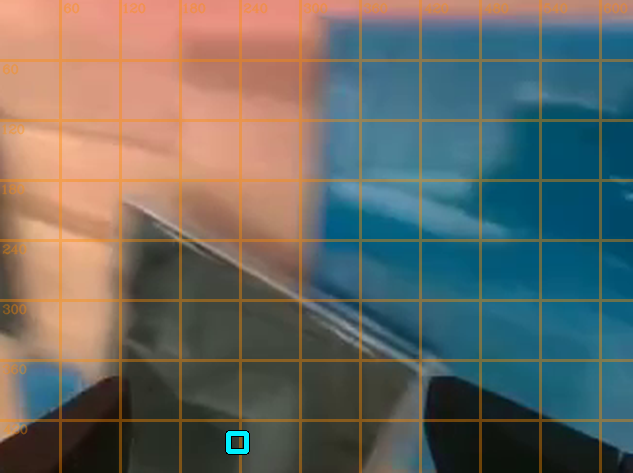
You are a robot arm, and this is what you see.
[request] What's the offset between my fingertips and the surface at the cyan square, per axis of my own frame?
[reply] 1.0cm left; 8.6cm down; 12.4cm forward
